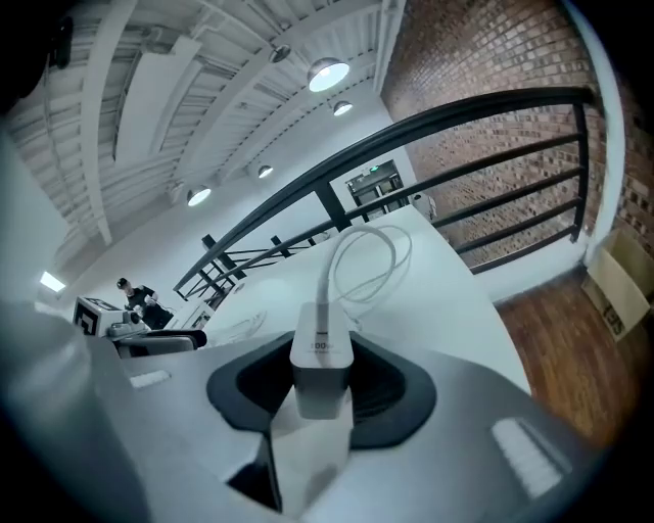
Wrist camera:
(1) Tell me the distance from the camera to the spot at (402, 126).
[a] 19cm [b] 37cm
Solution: b
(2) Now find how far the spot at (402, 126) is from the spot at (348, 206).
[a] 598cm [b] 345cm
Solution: a
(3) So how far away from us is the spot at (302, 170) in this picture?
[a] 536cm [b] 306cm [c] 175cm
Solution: a
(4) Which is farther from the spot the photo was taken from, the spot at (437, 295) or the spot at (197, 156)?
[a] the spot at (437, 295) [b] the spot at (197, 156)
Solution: b
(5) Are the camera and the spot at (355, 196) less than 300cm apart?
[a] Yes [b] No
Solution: b
